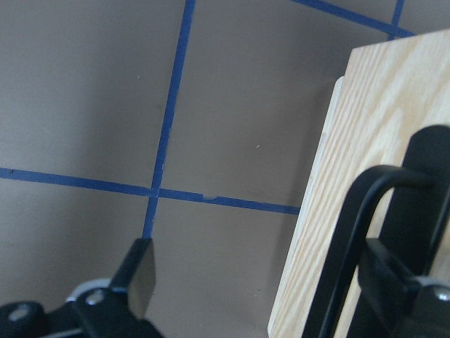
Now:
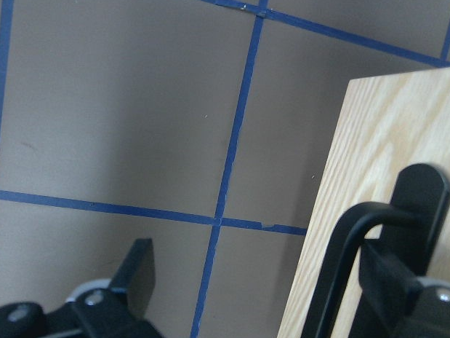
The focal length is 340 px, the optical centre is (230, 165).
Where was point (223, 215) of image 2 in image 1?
[160, 186]
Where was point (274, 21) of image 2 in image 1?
out of view
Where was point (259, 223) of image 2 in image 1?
[201, 195]
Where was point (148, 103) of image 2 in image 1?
[73, 60]
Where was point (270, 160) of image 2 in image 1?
[211, 128]
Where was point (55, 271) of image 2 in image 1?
out of view
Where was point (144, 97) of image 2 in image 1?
[68, 53]
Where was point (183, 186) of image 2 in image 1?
[115, 153]
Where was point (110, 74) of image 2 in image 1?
[27, 26]
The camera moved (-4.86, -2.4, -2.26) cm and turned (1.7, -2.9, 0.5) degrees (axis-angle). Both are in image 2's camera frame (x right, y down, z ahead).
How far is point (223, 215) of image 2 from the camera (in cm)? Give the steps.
Match in image 1: (160, 186)
Lens distortion: small
With the camera's turn undone = (160, 186) rotated by (-1.7, 2.9, -0.5) degrees = (178, 196)
Shift in x = 178 − 223 = -45 px
Pixels from centre = 178 − 230 = -52 px
Depth = (focal length × move right − pixels from centre × move ahead) / shift = (340 × (-4.86) − (-52) × (-2.26)) / (-45) = (-1652.4 − 117.52) / (-45) = -1769.92 / (-45) = 39.3 cm
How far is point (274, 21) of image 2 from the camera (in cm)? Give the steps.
Match in image 1: out of view, so can't triangulate
Depth ≈ 36.9 cm
